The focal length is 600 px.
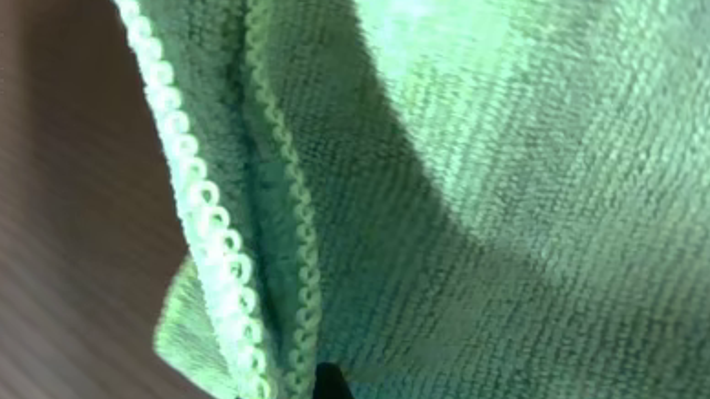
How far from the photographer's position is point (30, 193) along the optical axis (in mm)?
189

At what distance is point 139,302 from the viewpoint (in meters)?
0.171

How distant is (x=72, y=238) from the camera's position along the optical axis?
182mm

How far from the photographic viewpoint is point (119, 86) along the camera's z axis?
18.3 cm

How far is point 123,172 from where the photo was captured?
17.9cm

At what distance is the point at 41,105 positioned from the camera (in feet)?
0.631

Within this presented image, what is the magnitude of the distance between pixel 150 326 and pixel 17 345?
0.054 metres

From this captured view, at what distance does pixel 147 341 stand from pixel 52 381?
0.126 ft

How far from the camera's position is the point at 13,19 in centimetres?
20.2

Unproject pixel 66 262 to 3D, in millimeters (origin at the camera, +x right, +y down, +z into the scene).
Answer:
(-92, 20, 181)

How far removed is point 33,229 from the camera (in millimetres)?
187

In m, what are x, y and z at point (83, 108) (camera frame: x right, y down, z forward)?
(-0.089, -0.030, 0.187)

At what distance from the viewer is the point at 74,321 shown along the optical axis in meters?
0.178

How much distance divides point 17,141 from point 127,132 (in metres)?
0.047

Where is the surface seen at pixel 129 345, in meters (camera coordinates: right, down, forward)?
(-0.067, 0.043, 0.171)
